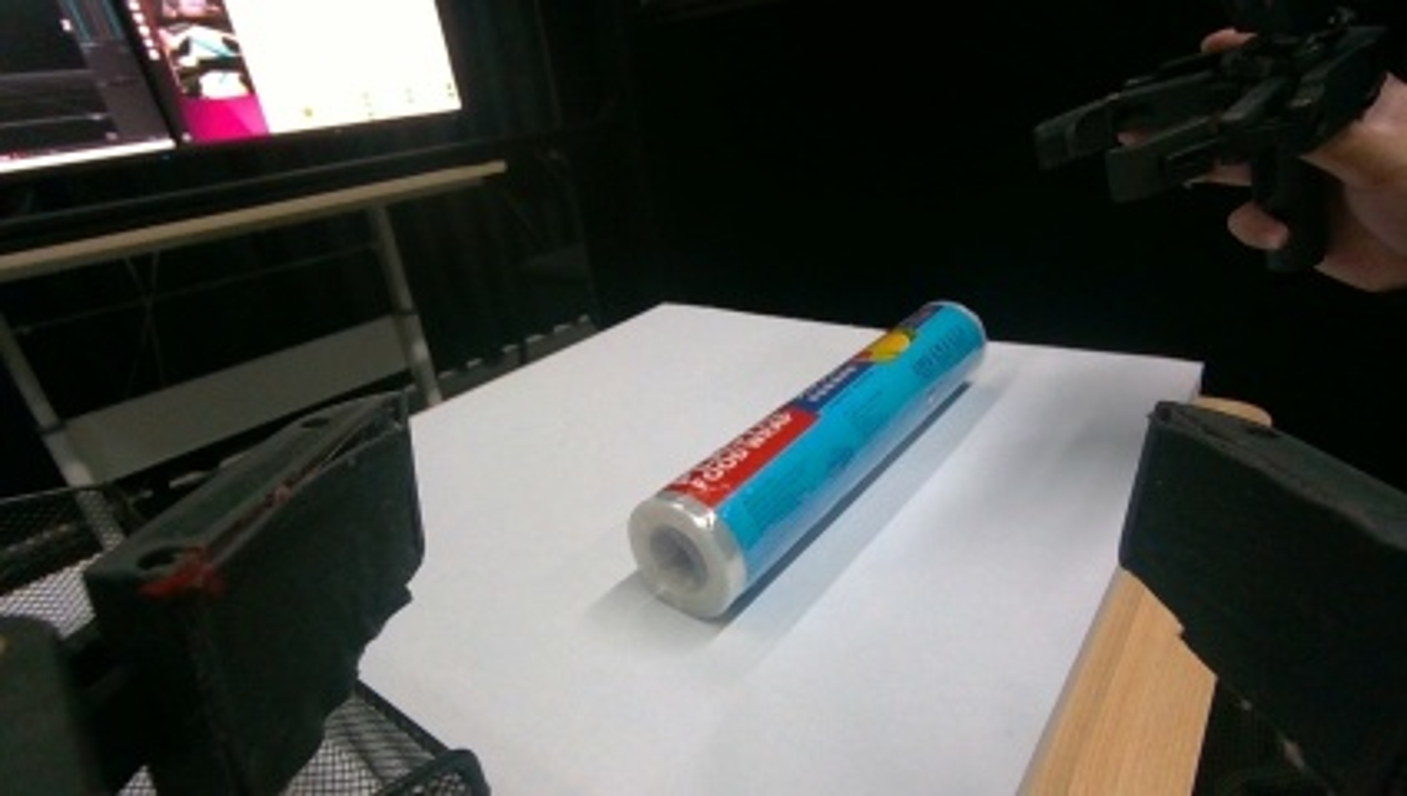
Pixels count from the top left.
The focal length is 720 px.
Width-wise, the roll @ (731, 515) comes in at 6.1 centimeters.
